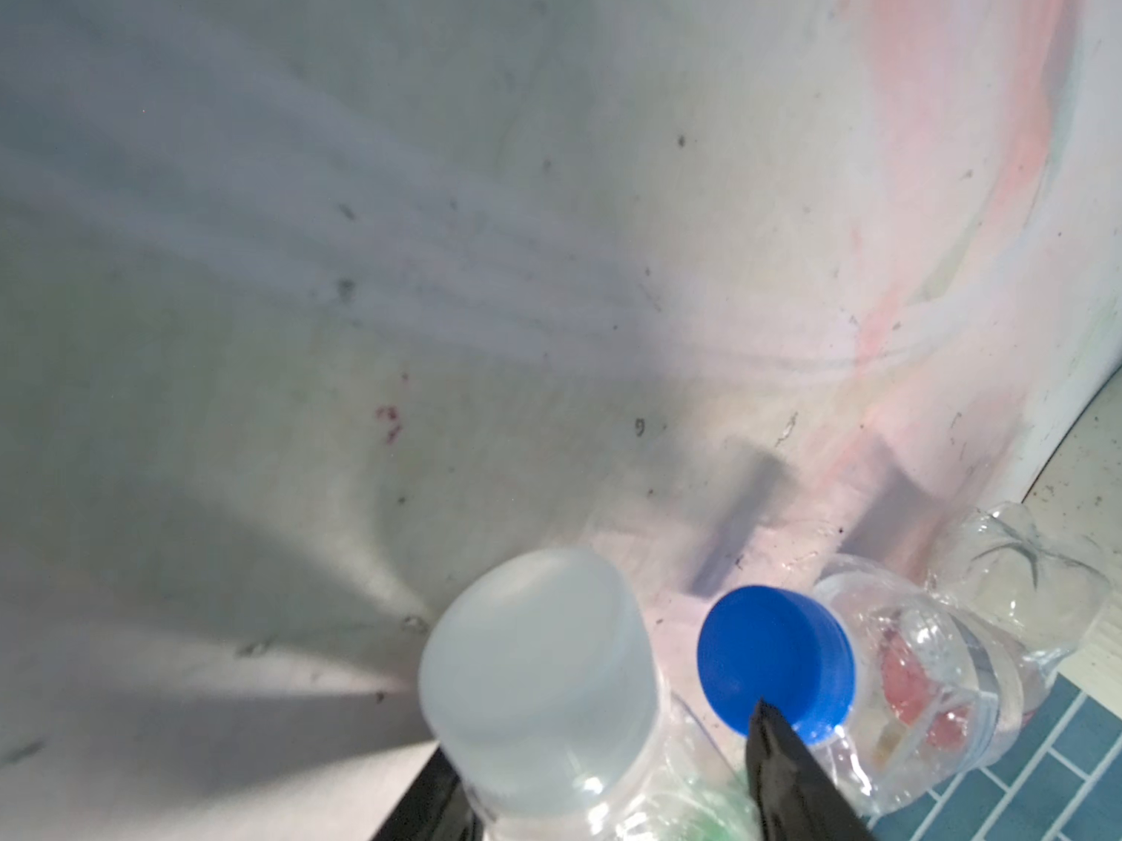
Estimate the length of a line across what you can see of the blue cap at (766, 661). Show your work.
Real size ≈ 3.3 cm
Edge pixels: (697, 650), (855, 676)
Apparent size = √((855 - 697)² + (676 - 650)²) = 160 px
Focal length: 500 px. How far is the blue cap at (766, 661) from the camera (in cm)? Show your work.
Depth = focal length × real size / apparent size = 500 × 3.3 / 160 = 10.3 cm
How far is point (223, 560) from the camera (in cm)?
5.9
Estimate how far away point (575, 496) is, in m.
0.09
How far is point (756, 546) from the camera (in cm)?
13.7
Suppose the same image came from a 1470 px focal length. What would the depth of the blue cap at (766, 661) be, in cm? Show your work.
Depth = focal length × real size / apparent size = 1470 × 3.3 / 160 = 30.3 cm
